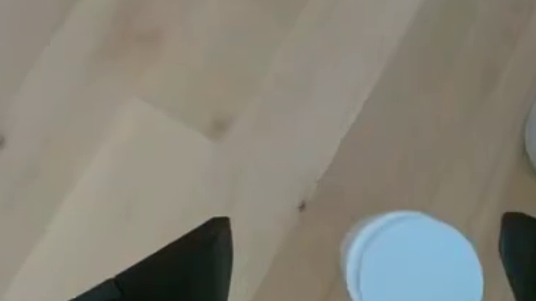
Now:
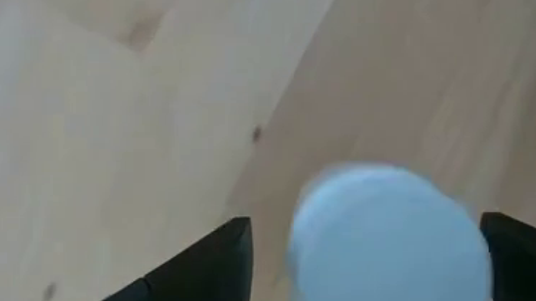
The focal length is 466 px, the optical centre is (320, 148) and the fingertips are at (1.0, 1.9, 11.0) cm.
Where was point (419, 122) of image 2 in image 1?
[425, 198]
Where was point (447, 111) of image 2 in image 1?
[446, 190]
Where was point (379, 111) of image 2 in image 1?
[395, 188]
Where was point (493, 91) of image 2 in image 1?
[480, 177]
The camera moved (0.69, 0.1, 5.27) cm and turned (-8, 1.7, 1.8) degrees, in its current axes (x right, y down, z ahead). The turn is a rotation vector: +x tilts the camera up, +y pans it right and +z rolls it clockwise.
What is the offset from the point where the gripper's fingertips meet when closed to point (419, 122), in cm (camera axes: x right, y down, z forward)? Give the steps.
Match in image 1: (425, 198)
Lens distortion: small
With the camera's turn undone = (425, 198) rotated by (8, -1.7, -1.8) degrees = (411, 130)
Shift in x = 411 − 419 = -8 px, too small to triangulate
Estimated depth ≈ 15.3 cm
Right of the camera = (x − centre x) × depth / focal length = (419 − 320) × 15.3 / 466 = 3.3 cm
Down from the camera = (y − centre y) × depth / focal length = (122 − 148) × 15.3 / 466 = -0.9 cm
From the fingertips = (right, down, depth) − fingertips = (3.3, -0.9, 15.3) − (1.0, 1.9, 11.0) = (2.3, -2.8, 4.3) cm
Between the fingers? no
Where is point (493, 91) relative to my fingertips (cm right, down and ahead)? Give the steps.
Match in image 1: (480, 177)
Lens distortion: small
With the camera's turn undone = (480, 177) rotated by (8, -1.7, -1.8) degrees = (465, 107)
Shift in x = 465 − 493 = -28 px
Pixels from centre = 465 − 320 = 145 px
Depth = (focal length × move right − pixels from centre × move ahead) / shift = (466 × 0.69 − 145 × 5.27) / (-28) = (321.54 − 764.15) / (-28) = -442.61 / (-28) = 15.8 cm
Right of the camera = (x − centre x) × depth / focal length = (493 − 320) × 15.8 / 466 = 5.9 cm
Down from the camera = (y − centre y) × depth / focal length = (91 − 148) × 15.8 / 466 = -1.9 cm
From the fingertips = (right, down, depth) − fingertips = (5.9, -1.9, 15.8) − (1.0, 1.9, 11.0) = (4.9, -3.8, 4.8) cm
Between the fingers? no
